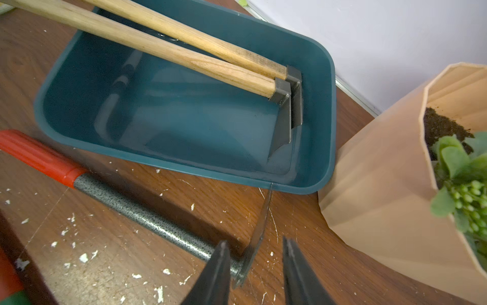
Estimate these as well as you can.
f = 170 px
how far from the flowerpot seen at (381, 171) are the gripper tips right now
The fingertips are 0.126 m from the flowerpot seen at (381, 171).
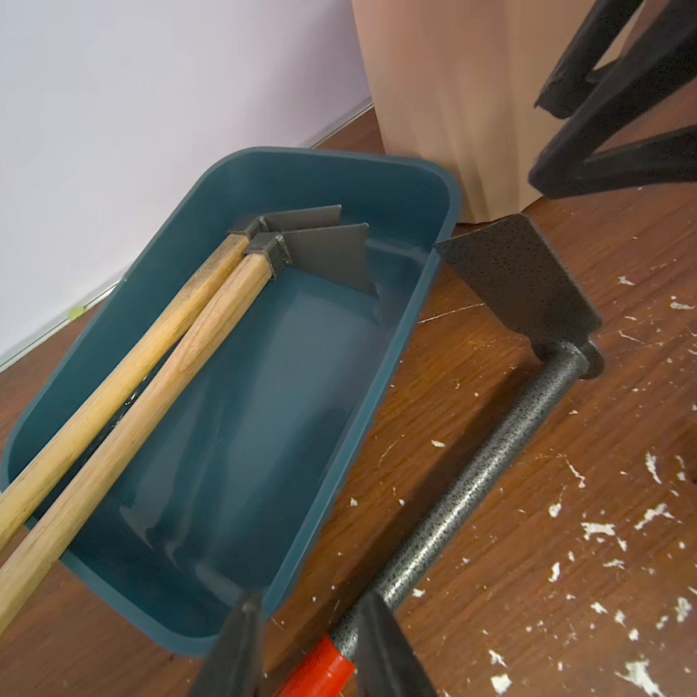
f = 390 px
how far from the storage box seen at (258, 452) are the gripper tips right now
The fingertips are 0.217 m from the storage box seen at (258, 452).
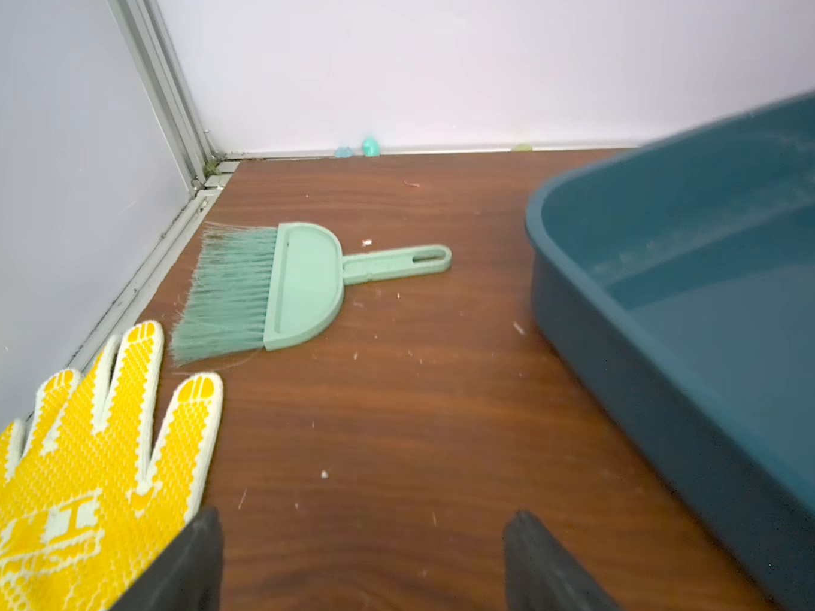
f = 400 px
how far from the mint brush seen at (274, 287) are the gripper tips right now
The fingertips are 0.209 m from the mint brush seen at (274, 287).
